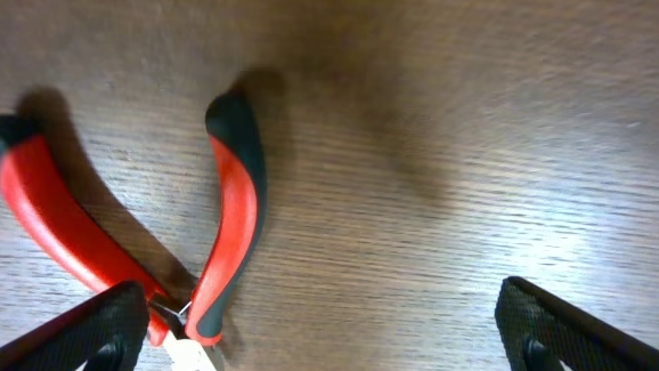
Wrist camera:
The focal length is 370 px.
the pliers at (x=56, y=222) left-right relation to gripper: left
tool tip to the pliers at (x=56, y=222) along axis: 0.015 m
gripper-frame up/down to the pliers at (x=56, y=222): 0.013 m up
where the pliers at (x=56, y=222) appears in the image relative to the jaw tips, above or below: above
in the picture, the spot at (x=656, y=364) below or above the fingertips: below
